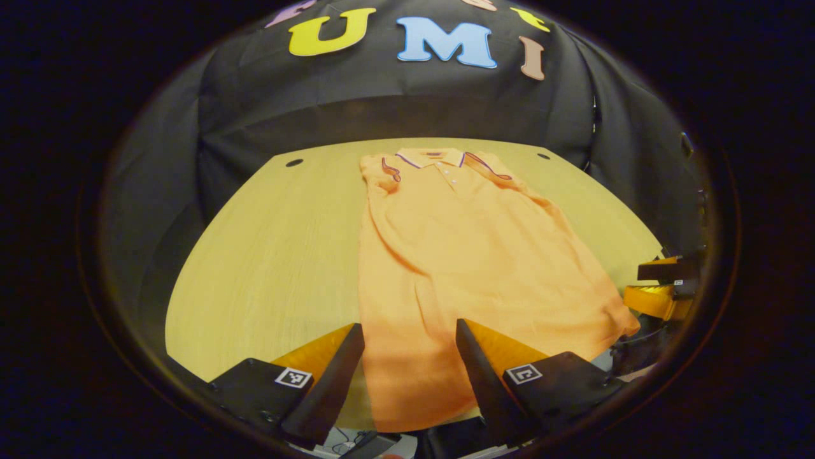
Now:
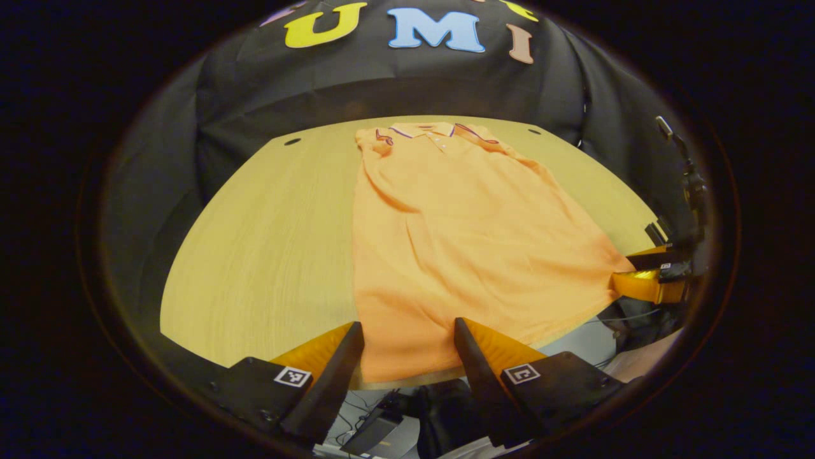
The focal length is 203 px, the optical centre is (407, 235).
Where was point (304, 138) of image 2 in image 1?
[307, 159]
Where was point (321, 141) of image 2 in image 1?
[323, 165]
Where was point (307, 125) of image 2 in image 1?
[310, 143]
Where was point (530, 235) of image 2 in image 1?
[538, 294]
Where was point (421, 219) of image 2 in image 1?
[430, 279]
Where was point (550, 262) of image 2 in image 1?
[554, 322]
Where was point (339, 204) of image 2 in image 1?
[342, 253]
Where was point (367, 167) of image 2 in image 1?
[372, 206]
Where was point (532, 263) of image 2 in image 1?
[537, 325]
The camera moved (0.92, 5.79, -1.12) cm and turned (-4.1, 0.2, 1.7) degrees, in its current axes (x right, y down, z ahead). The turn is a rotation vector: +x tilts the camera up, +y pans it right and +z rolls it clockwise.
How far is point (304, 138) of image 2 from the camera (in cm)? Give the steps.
Same point in image 1: (307, 159)
Lens distortion: too large to triangulate
Depth by eye ≈ 52.6 cm
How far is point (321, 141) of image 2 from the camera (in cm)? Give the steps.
Same point in image 1: (323, 165)
Lens distortion: too large to triangulate
Depth by eye ≈ 47.7 cm
